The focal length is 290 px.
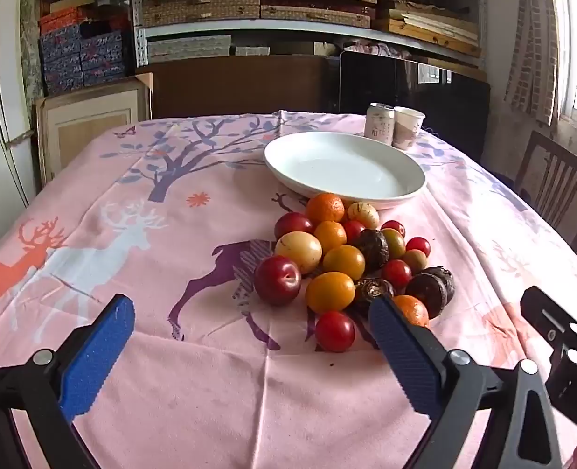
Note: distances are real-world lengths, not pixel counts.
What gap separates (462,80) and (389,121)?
3.721ft

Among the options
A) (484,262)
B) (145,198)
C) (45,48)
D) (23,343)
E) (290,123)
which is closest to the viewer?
(23,343)

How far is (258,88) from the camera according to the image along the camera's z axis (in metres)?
1.18

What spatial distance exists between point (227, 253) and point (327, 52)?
134.3 centimetres

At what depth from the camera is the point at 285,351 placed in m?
0.21

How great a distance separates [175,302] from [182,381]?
7.8 cm

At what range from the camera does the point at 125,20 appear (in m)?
0.97

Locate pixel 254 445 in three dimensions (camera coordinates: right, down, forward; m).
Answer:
(-0.016, 0.135, 0.145)

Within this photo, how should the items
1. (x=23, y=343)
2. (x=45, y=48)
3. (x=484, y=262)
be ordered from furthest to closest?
(x=45, y=48)
(x=484, y=262)
(x=23, y=343)

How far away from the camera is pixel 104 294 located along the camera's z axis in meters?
0.23

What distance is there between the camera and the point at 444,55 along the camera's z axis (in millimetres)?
1201

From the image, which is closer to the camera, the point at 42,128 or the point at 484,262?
the point at 484,262

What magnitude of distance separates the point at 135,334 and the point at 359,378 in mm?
180

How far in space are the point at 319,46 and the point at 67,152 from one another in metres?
1.35

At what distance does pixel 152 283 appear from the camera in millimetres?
249

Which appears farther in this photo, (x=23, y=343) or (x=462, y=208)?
(x=462, y=208)

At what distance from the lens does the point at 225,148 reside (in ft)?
1.73

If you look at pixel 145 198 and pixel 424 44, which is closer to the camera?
pixel 145 198

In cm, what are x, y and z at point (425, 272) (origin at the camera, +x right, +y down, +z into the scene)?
(13.4, 3.8, 25.6)

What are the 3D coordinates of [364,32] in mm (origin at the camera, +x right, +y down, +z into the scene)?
(412, -970, 1117)

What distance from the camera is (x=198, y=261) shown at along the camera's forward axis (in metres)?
0.28

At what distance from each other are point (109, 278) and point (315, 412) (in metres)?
0.22

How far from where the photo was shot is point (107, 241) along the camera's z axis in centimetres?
28.4
